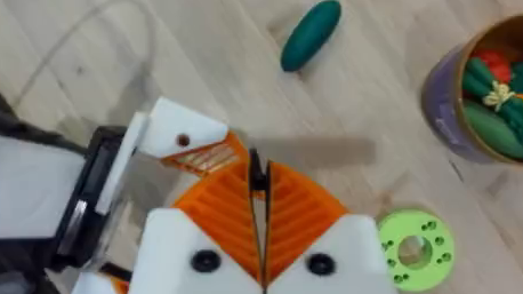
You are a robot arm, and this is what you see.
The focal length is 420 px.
the vegetable est. width = 3cm
the vegetable near (311, 36) to the bucket near (516, 82) straight line = 21cm
true length of the vegetable = 9cm
camera-to-vegetable distance = 44cm
